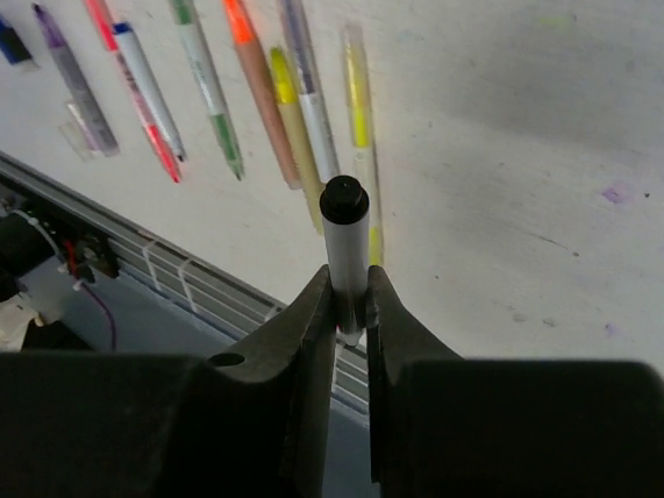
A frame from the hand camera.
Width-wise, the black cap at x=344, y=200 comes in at 1.0 cm.
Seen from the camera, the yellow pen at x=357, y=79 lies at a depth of 19.8 cm.
